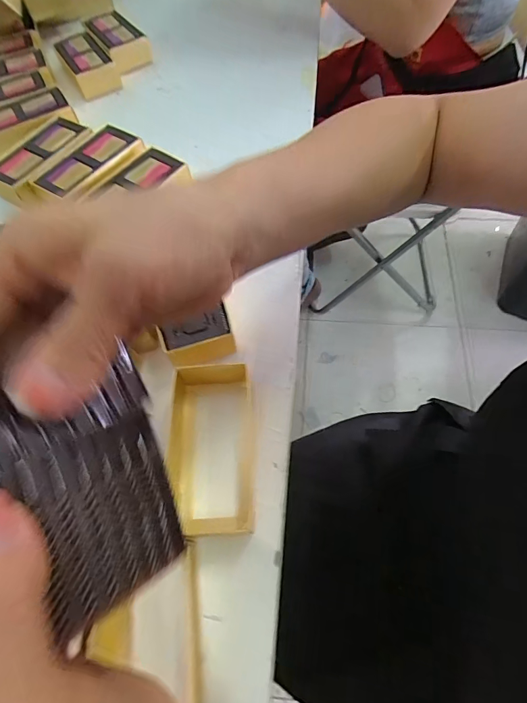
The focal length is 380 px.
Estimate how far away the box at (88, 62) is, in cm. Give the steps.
Opposite edges: (71, 35), (107, 94)
Actual size ≈ 9.4 cm
Size in pixels = √((107 − 71)² + (94 − 35)²) = 69 px
Distance from the camera = focal length × actual size ÷ size in pixels = 380 × 9.4 ÷ 69 = 51.8 cm
